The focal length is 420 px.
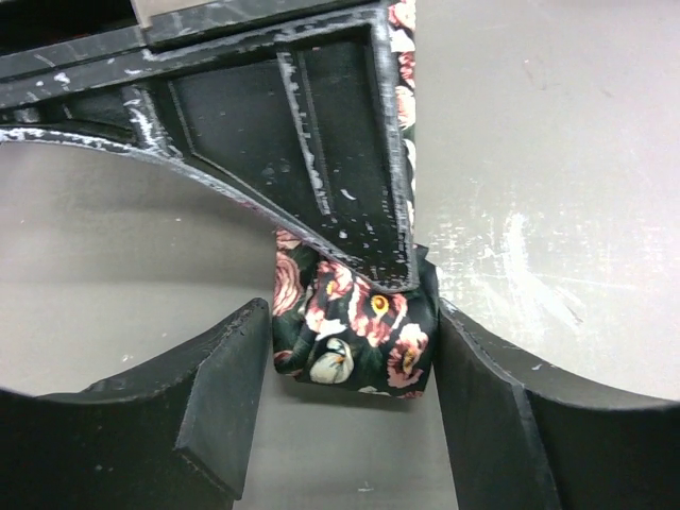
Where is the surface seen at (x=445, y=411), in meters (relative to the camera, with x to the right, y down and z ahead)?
(0.030, 0.047, 0.124)

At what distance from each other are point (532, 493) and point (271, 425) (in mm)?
94

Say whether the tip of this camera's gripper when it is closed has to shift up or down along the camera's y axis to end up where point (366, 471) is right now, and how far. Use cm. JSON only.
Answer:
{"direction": "down", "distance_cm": 5.3}

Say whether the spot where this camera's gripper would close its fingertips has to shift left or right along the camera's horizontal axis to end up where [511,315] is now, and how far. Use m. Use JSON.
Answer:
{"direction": "right", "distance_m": 0.060}

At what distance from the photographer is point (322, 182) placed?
4.31 inches

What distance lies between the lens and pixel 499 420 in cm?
7.9

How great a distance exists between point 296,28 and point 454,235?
0.325ft

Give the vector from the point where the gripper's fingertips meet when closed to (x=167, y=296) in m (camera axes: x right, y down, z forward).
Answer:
(-0.067, -0.004, 0.004)

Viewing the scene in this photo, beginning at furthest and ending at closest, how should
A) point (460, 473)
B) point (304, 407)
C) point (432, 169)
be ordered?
point (432, 169) → point (304, 407) → point (460, 473)

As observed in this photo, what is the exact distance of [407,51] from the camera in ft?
0.56

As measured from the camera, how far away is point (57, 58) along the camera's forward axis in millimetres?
88

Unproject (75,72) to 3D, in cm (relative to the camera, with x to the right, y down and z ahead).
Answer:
(-5.9, -4.0, 9.0)

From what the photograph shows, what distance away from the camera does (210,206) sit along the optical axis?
0.534 feet

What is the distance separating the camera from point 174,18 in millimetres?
81

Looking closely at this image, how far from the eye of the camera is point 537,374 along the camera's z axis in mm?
80

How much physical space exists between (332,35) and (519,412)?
8.2cm

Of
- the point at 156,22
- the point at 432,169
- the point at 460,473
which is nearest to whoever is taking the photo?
the point at 156,22

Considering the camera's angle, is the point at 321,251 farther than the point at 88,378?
No

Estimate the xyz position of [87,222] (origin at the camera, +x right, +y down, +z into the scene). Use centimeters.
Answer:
(-10.1, -1.3, 16.1)

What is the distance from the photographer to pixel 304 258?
0.14 m

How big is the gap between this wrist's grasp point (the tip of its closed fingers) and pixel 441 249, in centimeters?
4.3

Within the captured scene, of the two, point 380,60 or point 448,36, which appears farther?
point 448,36

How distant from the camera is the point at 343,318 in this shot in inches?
4.82

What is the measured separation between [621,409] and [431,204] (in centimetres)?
12.6

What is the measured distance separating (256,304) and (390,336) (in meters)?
0.05

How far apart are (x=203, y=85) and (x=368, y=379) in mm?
92

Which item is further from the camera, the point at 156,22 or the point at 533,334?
the point at 533,334
